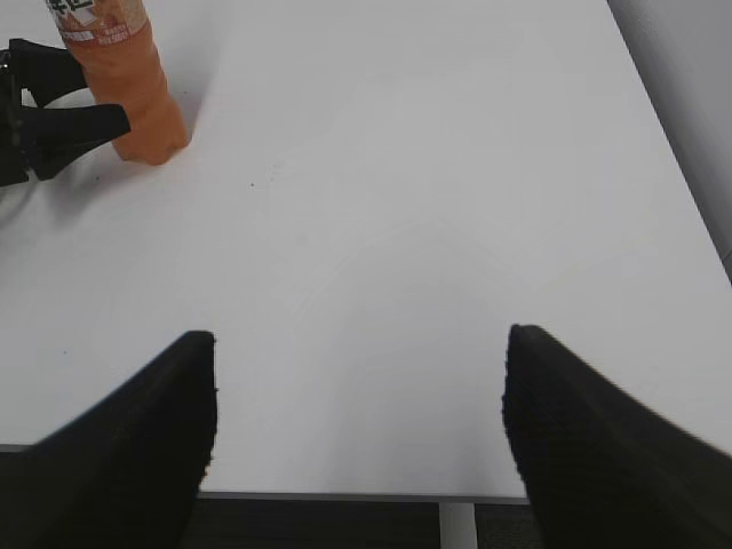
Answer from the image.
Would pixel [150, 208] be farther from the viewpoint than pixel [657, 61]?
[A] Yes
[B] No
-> [B] No
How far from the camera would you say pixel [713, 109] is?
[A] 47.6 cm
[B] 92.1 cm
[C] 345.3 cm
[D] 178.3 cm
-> [A] 47.6 cm
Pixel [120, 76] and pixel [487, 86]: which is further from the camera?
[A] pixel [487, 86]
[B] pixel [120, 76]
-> [A] pixel [487, 86]
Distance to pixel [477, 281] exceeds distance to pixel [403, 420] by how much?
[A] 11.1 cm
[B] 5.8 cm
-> [B] 5.8 cm
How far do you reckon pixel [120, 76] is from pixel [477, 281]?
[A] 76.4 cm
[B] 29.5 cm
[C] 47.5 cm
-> [B] 29.5 cm
